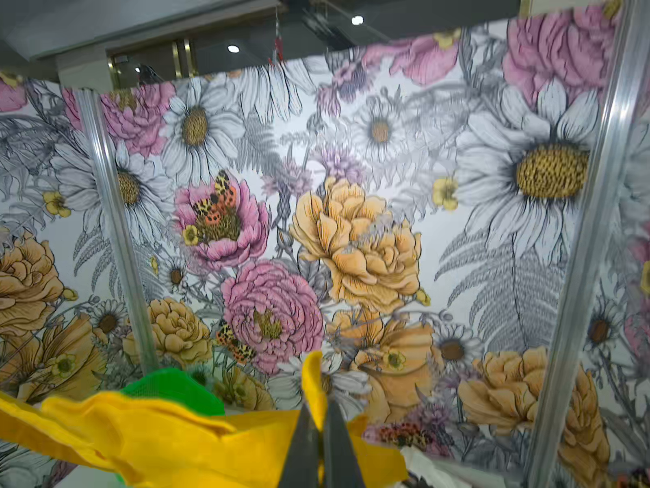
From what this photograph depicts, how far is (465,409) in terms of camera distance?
0.685 metres

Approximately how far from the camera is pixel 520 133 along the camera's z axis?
1.759 feet

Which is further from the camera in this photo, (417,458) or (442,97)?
(417,458)

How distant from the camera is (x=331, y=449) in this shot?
6.7cm

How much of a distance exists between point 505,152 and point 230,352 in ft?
2.942

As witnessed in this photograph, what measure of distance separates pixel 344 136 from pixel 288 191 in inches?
7.28

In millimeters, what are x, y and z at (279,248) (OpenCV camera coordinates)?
(-126, 15, 747)

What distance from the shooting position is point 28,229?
0.662 metres

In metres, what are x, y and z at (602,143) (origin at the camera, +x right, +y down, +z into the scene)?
(0.479, -0.162, 0.489)

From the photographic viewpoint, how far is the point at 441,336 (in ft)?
2.181

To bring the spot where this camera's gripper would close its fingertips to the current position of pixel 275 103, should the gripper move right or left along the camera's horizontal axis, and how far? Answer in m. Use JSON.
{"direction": "left", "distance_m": 0.118}

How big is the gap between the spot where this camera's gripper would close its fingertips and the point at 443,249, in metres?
0.597

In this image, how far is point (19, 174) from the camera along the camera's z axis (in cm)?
64.7

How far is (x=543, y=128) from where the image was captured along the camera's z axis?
524 millimetres

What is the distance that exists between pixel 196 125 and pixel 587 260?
0.922 meters

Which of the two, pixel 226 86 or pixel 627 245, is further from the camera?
pixel 226 86

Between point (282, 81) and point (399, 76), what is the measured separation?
0.867 ft

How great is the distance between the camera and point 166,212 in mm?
826

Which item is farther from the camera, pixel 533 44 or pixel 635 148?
pixel 533 44

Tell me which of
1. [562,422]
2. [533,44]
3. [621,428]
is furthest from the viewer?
[562,422]

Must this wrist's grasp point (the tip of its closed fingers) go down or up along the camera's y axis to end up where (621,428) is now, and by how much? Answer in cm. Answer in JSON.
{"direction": "down", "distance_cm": 22.2}

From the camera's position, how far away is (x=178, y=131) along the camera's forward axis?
75.4 cm

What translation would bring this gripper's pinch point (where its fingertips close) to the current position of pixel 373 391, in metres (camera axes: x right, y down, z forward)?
(0.138, 0.335, 0.662)

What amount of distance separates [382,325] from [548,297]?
0.358 metres

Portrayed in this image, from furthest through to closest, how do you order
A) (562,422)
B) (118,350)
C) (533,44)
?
(118,350), (562,422), (533,44)

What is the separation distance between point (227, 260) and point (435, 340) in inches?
23.91

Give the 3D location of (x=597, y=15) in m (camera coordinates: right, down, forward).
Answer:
(0.442, -0.347, 0.473)
